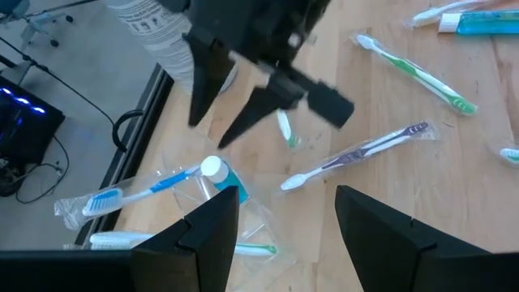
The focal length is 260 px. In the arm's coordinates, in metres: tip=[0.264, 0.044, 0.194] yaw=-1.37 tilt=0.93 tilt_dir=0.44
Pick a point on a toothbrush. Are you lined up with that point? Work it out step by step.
Toothbrush: pixel (393, 139)
Spot straight below the gripper: (329, 261)
Offset right in the image ≈ 0.091 m
Offset up in the image ≈ 0.127 m
Image right, in the arm's axes = (cos(yaw), sin(yaw)) = (cos(-1.37), sin(-1.37)) = (0.199, -0.980)
Image up, in the arm's axes = (-sin(yaw), cos(yaw)) = (0.980, 0.199)
Move = offset right × image right + offset up × image up = 0.091 × (0.199, -0.980) + 0.127 × (0.980, 0.199) = (0.143, -0.064) m
Target = tip + move = (0.264, 0.044) + (0.143, -0.064) = (0.407, -0.020) m
Length of the move = √(0.143² + (-0.064)²) = 0.157 m
Lined up (within 0.02 m)? 0.157 ≥ 0.02, so no
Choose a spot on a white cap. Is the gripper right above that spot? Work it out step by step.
White cap: pixel (213, 167)
Spot straight below the gripper: (329, 261)
Offset right in the image ≈ -0.094 m
Offset up in the image ≈ 0.079 m
Image right, in the arm's axes = (cos(yaw), sin(yaw)) = (cos(-1.37), sin(-1.37)) = (0.199, -0.980)
Image up, in the arm's axes = (-sin(yaw), cos(yaw)) = (0.980, 0.199)
Move = offset right × image right + offset up × image up = -0.094 × (0.199, -0.980) + 0.079 × (0.980, 0.199) = (0.059, 0.108) m
Target = tip + move = (0.264, 0.044) + (0.059, 0.108) = (0.323, 0.152) m
Length of the move = √(0.059² + 0.108²) = 0.123 m
Lined up (within 0.02 m)? 0.123 ≥ 0.02, so no
